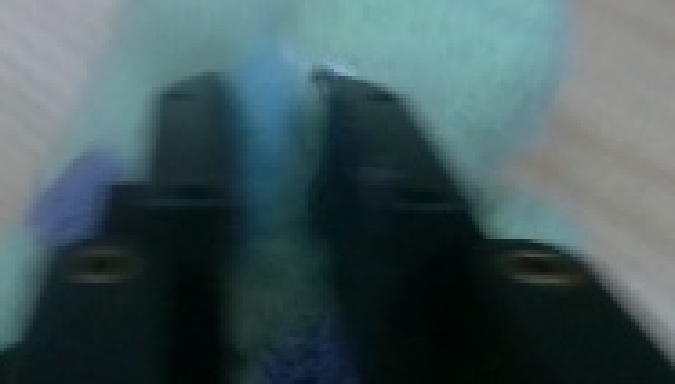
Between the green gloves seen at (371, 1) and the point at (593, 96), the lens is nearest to the green gloves seen at (371, 1).
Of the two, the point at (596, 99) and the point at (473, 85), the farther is the point at (596, 99).
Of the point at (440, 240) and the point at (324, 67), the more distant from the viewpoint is the point at (324, 67).
